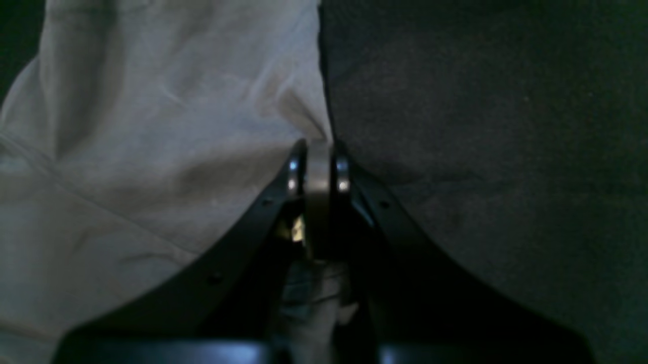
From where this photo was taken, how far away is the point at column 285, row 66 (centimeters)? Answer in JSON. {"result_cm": 14}
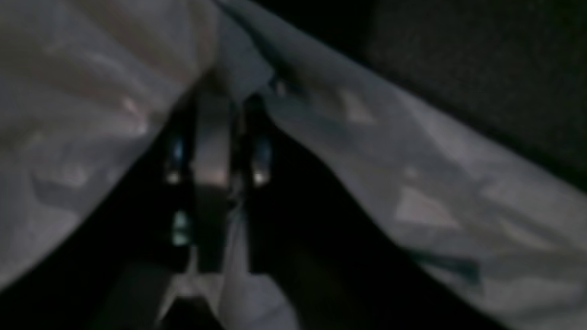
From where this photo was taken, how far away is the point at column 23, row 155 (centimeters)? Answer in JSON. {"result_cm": 14}
